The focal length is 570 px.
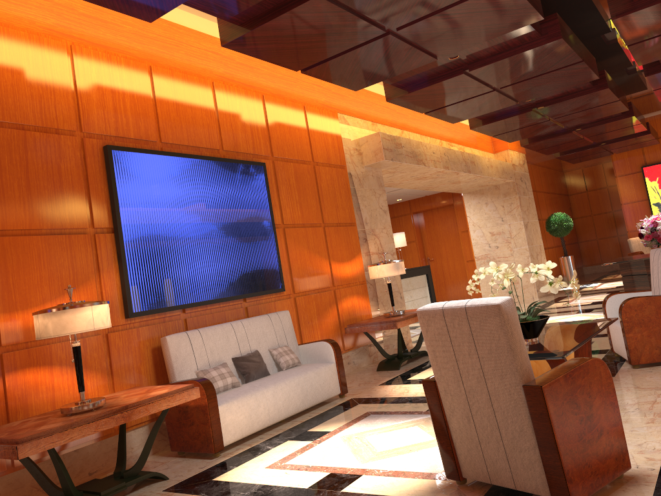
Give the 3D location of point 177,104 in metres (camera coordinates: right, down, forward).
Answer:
(-1.49, -1.17, 5.58)

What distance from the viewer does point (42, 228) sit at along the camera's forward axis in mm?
4254

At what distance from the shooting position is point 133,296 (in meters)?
4.71

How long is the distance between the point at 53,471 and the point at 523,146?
10583 mm

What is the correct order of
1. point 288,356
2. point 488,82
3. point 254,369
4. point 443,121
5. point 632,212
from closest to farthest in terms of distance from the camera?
point 254,369 < point 288,356 < point 488,82 < point 443,121 < point 632,212

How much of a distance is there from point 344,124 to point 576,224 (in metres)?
13.5

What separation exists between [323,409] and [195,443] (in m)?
1.36

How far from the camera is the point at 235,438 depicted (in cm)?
442

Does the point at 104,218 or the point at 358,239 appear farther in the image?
the point at 358,239

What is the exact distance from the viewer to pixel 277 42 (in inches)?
197

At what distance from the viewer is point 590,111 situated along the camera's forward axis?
9.78 metres

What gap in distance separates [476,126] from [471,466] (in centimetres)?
749

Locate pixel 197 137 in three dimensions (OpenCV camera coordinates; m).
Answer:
(-1.33, -0.88, 5.72)

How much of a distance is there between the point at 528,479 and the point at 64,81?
4344mm

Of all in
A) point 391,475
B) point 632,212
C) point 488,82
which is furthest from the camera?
point 632,212

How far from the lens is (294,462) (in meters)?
3.87

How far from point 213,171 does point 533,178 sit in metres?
12.2

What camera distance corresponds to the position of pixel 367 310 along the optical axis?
7.67 m

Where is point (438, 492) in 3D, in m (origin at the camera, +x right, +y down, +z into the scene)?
(0.56, 1.38, 2.95)

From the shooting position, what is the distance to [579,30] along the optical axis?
27.4ft

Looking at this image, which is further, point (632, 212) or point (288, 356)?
point (632, 212)

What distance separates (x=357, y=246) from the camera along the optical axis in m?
7.77

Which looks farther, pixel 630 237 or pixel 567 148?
pixel 630 237
